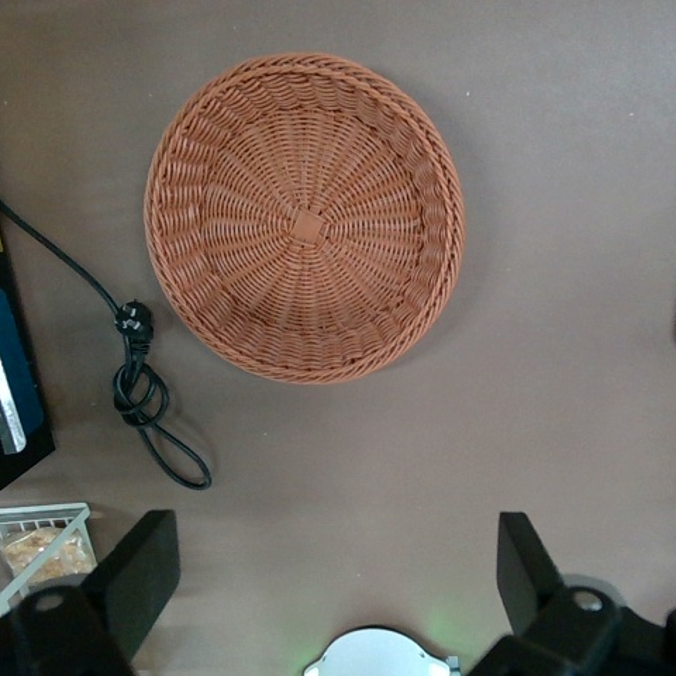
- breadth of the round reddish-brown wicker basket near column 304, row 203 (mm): 288
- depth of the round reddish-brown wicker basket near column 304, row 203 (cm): 52.5
